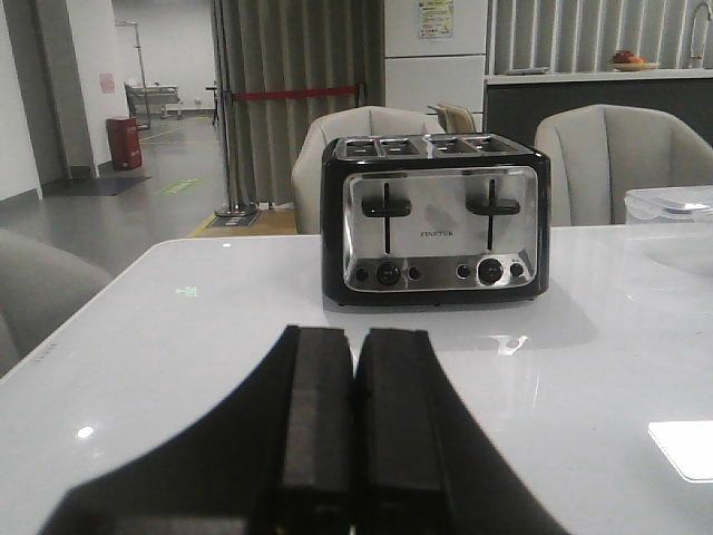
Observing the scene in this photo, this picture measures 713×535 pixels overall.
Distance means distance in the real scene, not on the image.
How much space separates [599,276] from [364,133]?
0.95 meters

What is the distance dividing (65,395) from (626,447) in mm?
468

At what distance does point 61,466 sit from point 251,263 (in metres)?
0.43

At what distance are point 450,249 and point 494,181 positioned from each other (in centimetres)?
8.9

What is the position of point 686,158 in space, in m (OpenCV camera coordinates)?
(0.790, -0.201, 1.322)

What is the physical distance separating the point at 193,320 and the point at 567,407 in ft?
1.33

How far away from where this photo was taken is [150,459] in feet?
0.23

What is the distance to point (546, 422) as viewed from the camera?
432 millimetres

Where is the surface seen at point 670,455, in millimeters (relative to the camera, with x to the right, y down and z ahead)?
(224, 152, 394)

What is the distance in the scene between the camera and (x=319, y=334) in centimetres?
11.3

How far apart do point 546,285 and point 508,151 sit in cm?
16.6

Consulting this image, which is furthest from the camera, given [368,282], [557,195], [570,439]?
[557,195]

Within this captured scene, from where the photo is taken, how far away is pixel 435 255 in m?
0.62

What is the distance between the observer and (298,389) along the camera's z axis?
0.09 metres

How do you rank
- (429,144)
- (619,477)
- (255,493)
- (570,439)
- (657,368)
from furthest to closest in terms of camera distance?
(429,144), (657,368), (570,439), (619,477), (255,493)

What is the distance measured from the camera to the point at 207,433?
0.253 ft

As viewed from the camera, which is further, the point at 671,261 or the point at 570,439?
the point at 671,261

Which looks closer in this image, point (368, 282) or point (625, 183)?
point (368, 282)

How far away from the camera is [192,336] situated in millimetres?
596

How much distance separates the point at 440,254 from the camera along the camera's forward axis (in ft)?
2.03

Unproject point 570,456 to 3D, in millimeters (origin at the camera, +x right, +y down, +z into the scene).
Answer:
(153, 154, 396)

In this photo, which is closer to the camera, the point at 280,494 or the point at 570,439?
the point at 280,494

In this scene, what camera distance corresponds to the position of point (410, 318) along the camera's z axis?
2.035 ft
